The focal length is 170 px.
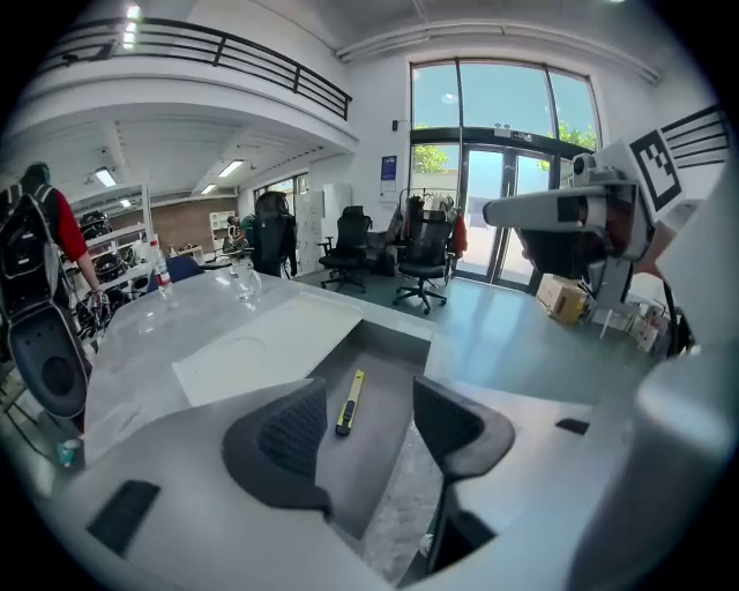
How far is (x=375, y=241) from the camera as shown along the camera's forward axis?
3.12 metres

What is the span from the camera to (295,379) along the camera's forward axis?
0.16 metres

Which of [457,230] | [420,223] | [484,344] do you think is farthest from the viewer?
[457,230]

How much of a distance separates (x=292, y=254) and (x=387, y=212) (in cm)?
198.0

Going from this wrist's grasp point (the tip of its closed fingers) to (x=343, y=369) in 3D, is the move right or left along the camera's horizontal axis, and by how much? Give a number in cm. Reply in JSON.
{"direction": "left", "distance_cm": 4.7}

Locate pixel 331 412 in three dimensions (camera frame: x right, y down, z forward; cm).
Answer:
(-4.6, 14.5, 19.1)

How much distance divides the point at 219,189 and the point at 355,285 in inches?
187.98

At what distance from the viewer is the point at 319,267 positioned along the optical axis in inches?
148.88

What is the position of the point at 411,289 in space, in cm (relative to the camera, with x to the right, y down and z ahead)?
(53.1, -8.3, 215.8)

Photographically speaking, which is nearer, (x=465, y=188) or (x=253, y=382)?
(x=253, y=382)

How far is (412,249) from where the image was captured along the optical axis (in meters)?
2.19

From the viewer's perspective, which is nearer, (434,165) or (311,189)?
(434,165)

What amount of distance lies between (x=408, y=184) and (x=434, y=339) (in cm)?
332.6

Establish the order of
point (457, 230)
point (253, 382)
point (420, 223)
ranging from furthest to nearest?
point (457, 230) → point (420, 223) → point (253, 382)

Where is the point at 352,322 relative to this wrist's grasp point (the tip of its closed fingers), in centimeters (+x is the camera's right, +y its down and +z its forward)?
(-3.3, -1.3, 15.0)

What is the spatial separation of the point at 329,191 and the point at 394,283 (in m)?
2.25

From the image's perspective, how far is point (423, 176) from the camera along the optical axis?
107.63 inches

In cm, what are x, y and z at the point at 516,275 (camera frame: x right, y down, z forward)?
(266.5, -37.0, 261.0)

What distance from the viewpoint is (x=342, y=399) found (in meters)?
0.21

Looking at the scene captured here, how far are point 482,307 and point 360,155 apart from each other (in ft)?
11.06

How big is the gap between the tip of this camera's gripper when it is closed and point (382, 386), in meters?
0.14

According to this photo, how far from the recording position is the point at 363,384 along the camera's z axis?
0.761 ft

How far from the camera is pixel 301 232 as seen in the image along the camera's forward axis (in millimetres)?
3711

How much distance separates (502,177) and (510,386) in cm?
314.6

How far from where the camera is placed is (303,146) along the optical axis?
2.81m

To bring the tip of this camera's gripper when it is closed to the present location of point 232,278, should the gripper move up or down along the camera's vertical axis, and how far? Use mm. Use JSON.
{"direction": "up", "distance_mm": 104}

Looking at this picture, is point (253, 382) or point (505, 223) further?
point (253, 382)
